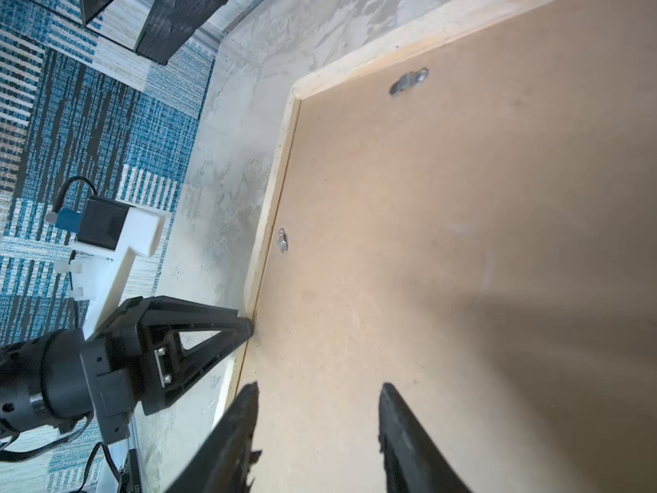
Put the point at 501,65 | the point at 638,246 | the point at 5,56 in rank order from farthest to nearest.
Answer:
the point at 5,56 > the point at 501,65 > the point at 638,246

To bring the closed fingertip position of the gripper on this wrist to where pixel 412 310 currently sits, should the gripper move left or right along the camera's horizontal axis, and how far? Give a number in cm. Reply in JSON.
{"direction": "right", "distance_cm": 4.9}

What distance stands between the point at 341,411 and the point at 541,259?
131mm

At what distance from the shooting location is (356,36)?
22.4cm

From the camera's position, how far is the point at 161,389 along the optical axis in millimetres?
201

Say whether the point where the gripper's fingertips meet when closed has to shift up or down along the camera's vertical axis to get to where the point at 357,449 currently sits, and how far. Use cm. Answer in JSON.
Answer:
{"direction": "down", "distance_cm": 5.7}

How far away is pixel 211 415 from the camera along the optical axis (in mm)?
295

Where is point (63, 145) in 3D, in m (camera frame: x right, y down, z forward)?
(-0.494, -0.177, 0.493)

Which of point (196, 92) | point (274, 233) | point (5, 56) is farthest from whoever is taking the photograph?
point (196, 92)

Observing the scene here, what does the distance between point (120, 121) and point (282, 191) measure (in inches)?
19.63

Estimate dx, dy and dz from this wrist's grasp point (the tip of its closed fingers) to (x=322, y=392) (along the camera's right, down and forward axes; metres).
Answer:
(0.001, 0.041, 0.089)

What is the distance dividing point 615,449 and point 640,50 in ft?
0.42

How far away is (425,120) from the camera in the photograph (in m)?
0.16

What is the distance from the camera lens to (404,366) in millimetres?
146

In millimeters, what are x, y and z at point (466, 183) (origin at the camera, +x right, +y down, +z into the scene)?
(68, -30, 140)

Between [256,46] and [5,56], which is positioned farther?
[5,56]

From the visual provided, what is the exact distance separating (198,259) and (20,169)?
1.254 ft

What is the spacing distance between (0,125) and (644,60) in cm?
75.5

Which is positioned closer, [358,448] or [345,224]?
[358,448]

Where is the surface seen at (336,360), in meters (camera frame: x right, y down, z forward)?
(0.005, 0.069, 0.179)

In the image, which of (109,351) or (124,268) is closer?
(109,351)

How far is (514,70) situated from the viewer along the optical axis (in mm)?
132

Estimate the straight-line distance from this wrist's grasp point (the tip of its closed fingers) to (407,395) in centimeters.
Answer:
6.8

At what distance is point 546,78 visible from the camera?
0.12 metres

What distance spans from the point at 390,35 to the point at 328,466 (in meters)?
0.27

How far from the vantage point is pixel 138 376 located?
195mm

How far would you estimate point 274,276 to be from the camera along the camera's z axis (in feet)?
0.82
